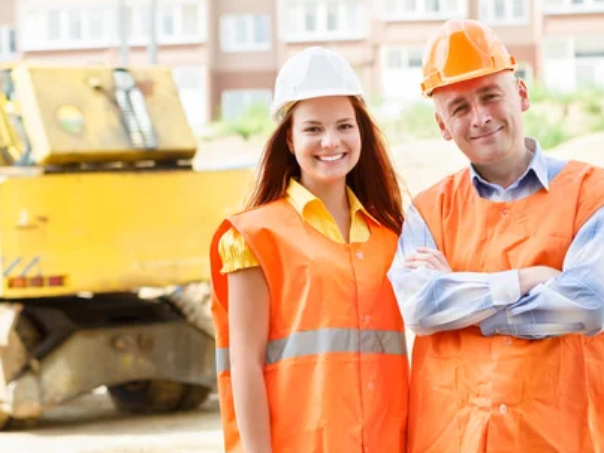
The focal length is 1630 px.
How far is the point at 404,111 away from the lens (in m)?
39.8

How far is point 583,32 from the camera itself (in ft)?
169

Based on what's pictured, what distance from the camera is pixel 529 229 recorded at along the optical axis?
4.05 m

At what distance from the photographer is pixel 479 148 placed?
412 centimetres

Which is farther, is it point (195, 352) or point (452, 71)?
point (195, 352)

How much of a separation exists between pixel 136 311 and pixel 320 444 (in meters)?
9.05

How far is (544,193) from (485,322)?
367 mm

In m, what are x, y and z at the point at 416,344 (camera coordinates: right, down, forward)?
(0.29, 0.30, 4.19)

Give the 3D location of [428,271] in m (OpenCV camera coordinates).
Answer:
(0.31, 0.11, 4.01)

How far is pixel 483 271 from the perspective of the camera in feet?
13.3

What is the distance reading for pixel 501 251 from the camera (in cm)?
404

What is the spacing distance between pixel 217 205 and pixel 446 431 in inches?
342

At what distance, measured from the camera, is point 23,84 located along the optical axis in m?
12.3

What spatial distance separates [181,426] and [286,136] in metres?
8.24

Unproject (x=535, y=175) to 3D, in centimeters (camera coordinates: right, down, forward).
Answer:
(59, -13, 411)

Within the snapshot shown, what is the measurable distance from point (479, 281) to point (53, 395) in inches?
327

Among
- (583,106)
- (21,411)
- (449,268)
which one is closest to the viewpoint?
(449,268)

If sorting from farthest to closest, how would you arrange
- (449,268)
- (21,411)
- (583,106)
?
(583,106)
(21,411)
(449,268)

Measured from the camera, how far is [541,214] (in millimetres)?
4055

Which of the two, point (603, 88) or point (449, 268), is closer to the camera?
point (449, 268)

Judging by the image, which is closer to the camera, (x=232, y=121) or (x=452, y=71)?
(x=452, y=71)

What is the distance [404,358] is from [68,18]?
5114cm

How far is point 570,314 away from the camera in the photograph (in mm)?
3905
